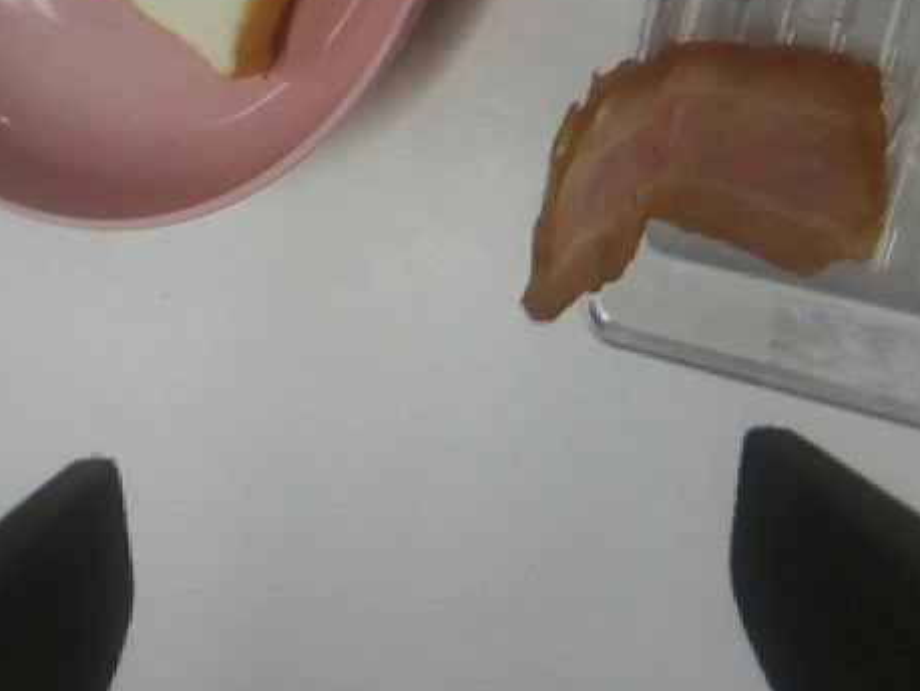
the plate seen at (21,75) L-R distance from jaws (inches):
left 4.3
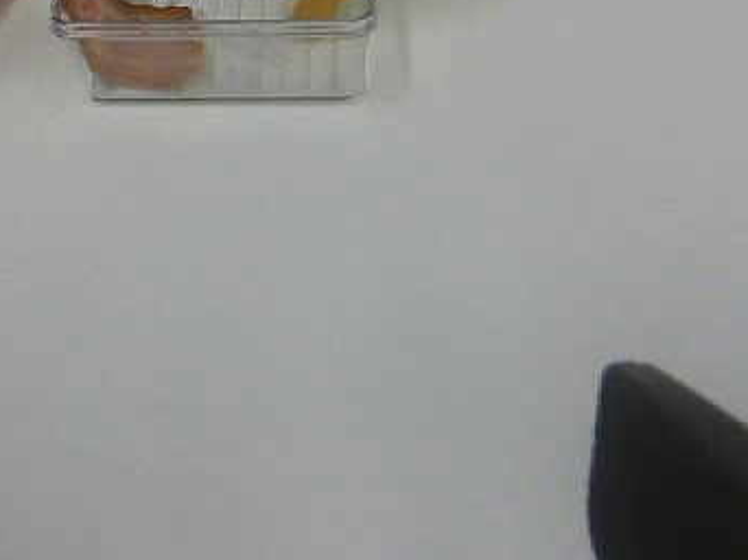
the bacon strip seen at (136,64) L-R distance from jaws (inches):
left 1.5
